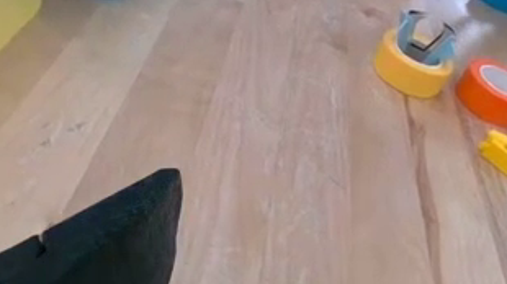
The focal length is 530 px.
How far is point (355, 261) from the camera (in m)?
0.272
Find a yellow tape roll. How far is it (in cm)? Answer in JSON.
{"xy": [416, 79], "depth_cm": 41.2}
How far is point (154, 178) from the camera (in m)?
0.101
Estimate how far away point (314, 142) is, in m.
0.334
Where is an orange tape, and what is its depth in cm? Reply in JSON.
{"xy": [496, 93], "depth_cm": 42.3}
